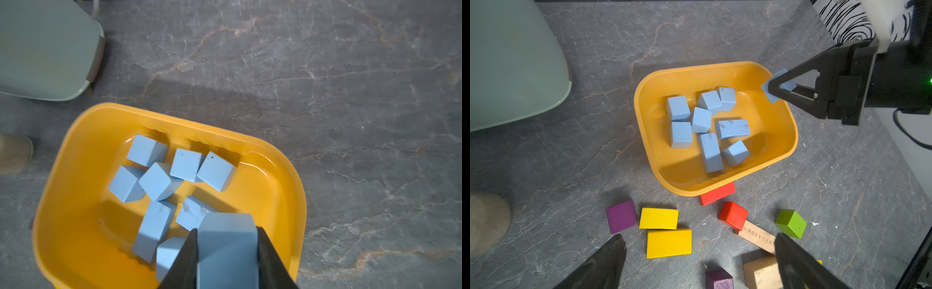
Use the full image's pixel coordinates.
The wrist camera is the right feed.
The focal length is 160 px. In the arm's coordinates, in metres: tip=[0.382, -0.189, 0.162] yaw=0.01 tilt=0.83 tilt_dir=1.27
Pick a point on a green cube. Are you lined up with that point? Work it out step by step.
Green cube: at (790, 224)
Spot straight below the gripper: (667, 216)
Gap right in the picture ≈ 0.195 m
Gap up in the picture ≈ -0.016 m
Picture right, in the arm's axes = (cos(yaw), sin(yaw)) = (cos(0.01), sin(0.01)) = (1.000, 0.010)
Picture up, in the arm's axes = (-sin(yaw), cos(yaw)) = (-0.010, 1.000)
Move = gap right · picture right + gap up · picture up = 0.195 · (1.000, 0.010) + (-0.016) · (-0.010, 1.000) = (0.195, -0.014) m
New position = tip + move = (0.382, -0.189) + (0.195, -0.014) = (0.577, -0.203) m
Distance to move = √(0.195² + (-0.014)²) = 0.196 m
Lined up (within 0.02 m)? 0.196 ≥ 0.02, so no
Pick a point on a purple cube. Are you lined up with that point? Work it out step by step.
Purple cube: at (621, 217)
Spot straight below the gripper: (667, 216)
Gap right in the picture ≈ -0.057 m
Gap up in the picture ≈ 0.002 m
Picture right, in the arm's axes = (cos(yaw), sin(yaw)) = (cos(0.01), sin(0.01)) = (1.000, 0.010)
Picture up, in the arm's axes = (-sin(yaw), cos(yaw)) = (-0.010, 1.000)
Move = gap right · picture right + gap up · picture up = -0.057 · (1.000, 0.010) + 0.002 · (-0.010, 1.000) = (-0.057, 0.001) m
New position = tip + move = (0.382, -0.189) + (-0.057, 0.001) = (0.325, -0.188) m
Distance to move = √((-0.057)² + 0.001²) = 0.057 m
Lined up (within 0.02 m)? 0.057 ≥ 0.02, so no
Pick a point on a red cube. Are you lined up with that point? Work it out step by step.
Red cube: at (732, 214)
Spot straight below the gripper: (667, 216)
Gap right in the picture ≈ 0.091 m
Gap up in the picture ≈ 0.000 m
Picture right, in the arm's axes = (cos(yaw), sin(yaw)) = (cos(0.01), sin(0.01)) = (1.000, 0.010)
Picture up, in the arm's axes = (-sin(yaw), cos(yaw)) = (-0.010, 1.000)
Move = gap right · picture right + gap up · picture up = 0.091 · (1.000, 0.010) + 0.000 · (-0.010, 1.000) = (0.091, 0.001) m
New position = tip + move = (0.382, -0.189) + (0.091, 0.001) = (0.473, -0.188) m
Distance to move = √(0.091² + 0.001²) = 0.091 m
Lined up (within 0.02 m)? 0.091 ≥ 0.02, so no
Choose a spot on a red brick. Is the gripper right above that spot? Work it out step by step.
Red brick: at (716, 195)
Spot straight below the gripper: (667, 216)
Gap right in the picture ≈ 0.073 m
Gap up in the picture ≈ 0.026 m
Picture right, in the arm's axes = (cos(yaw), sin(yaw)) = (cos(0.01), sin(0.01)) = (1.000, 0.010)
Picture up, in the arm's axes = (-sin(yaw), cos(yaw)) = (-0.010, 1.000)
Move = gap right · picture right + gap up · picture up = 0.073 · (1.000, 0.010) + 0.026 · (-0.010, 1.000) = (0.073, 0.027) m
New position = tip + move = (0.382, -0.189) + (0.073, 0.027) = (0.455, -0.162) m
Distance to move = √(0.073² + 0.027²) = 0.078 m
Lined up (within 0.02 m)? 0.078 ≥ 0.02, so no
